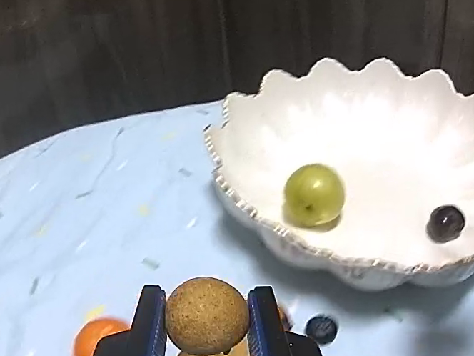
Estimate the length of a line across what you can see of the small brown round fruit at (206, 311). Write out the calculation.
True span ≈ 2.1 cm
Edge pixels: (202, 276), (211, 354)
Span in the image = √((211 − 202)² + (354 − 276)²) = 79 px
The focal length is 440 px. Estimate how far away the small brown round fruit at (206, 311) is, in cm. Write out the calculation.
Distance from the camera = focal length × true span ÷ span in the image = 440 × 2.1 ÷ 79 = 11.7 cm
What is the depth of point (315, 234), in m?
0.333
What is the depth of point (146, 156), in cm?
45.5
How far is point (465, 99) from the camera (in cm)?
37.3
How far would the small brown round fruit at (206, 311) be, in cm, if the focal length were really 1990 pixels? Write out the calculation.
Distance from the camera = focal length × true span ÷ span in the image = 1990 × 2.1 ÷ 79 = 52.9 cm
